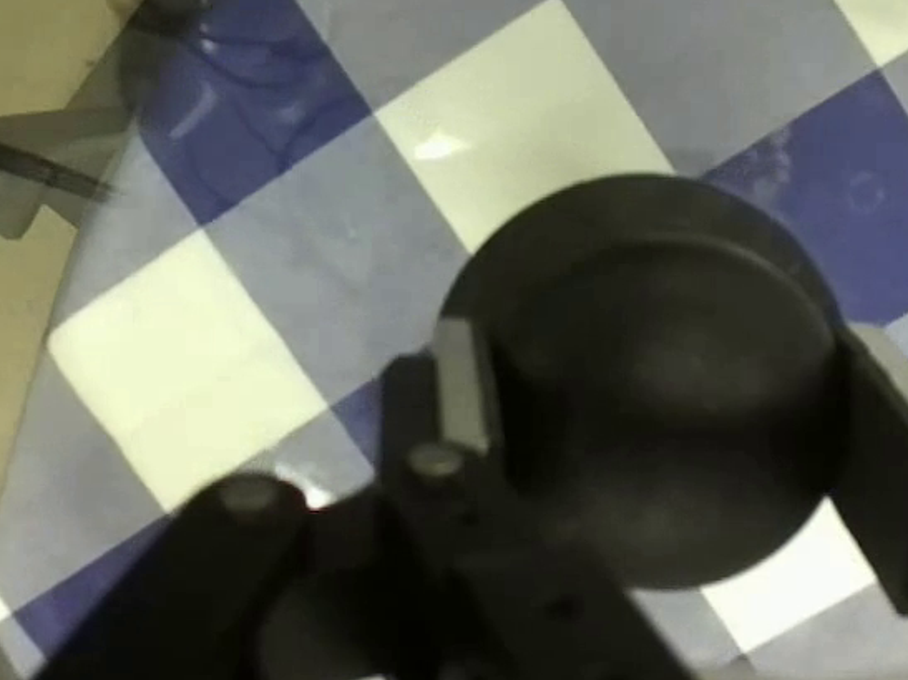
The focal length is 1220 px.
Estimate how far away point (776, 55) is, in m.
0.221
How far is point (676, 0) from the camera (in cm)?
22.2
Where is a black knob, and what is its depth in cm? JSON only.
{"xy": [668, 438], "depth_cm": 15.3}
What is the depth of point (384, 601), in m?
0.116
